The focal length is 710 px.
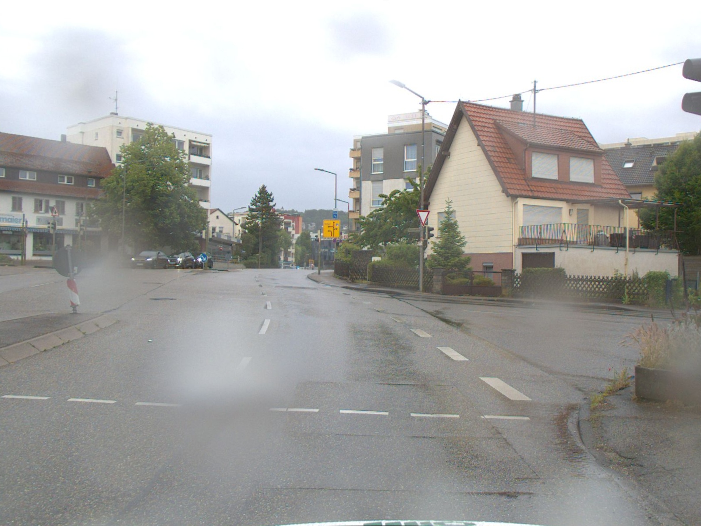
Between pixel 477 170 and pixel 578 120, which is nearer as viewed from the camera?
pixel 477 170

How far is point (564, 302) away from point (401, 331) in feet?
40.2

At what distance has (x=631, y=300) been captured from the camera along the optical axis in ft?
82.6

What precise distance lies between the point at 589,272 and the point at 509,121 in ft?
31.7

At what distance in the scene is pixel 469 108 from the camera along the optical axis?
116 ft

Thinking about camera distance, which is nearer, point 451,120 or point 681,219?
point 451,120

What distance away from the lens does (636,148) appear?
189 ft

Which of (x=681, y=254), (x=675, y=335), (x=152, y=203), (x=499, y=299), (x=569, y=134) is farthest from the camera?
(x=152, y=203)

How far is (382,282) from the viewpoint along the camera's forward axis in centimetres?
3505

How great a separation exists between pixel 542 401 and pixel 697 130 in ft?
125

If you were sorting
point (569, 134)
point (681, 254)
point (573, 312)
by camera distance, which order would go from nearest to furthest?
point (573, 312) → point (569, 134) → point (681, 254)

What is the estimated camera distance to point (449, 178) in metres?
37.1

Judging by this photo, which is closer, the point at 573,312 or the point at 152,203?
the point at 573,312

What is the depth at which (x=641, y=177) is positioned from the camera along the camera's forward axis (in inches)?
2074

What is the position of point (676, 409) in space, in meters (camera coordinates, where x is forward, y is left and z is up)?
(6.78, -3.18, -1.36)

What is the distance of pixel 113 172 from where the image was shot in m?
75.1

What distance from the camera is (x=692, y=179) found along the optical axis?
3887cm

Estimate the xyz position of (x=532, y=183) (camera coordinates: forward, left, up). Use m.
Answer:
(33.27, -8.68, 3.58)

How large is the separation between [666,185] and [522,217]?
1273cm

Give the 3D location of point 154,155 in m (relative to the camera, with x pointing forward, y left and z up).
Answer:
(72.65, 19.83, 10.36)

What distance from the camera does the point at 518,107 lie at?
37.3 meters

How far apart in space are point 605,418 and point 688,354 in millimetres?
1587

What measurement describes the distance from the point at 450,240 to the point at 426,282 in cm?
214
